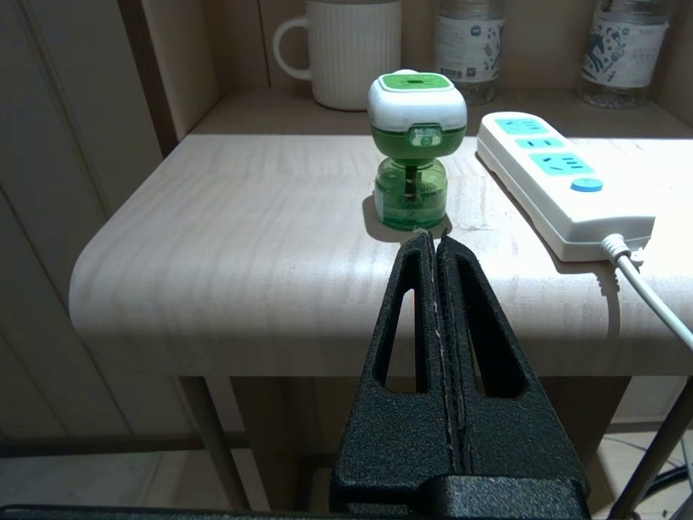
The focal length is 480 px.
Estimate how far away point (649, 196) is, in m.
0.329
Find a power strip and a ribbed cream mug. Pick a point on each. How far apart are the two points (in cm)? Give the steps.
Power strip: at (583, 206), depth ≈ 25.9 cm
Ribbed cream mug: at (355, 26), depth ≈ 42.4 cm
Difference in the image plane ≈ 23.1 cm
Depth difference = 42.4 - 25.9 = 16.5 cm
Straight-line distance = sqrt(difference in the image plane^2 + depth difference^2) = sqrt(23.1^2 + 16.5^2) = 28.4 cm
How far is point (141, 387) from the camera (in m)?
0.939
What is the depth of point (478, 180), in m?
0.345
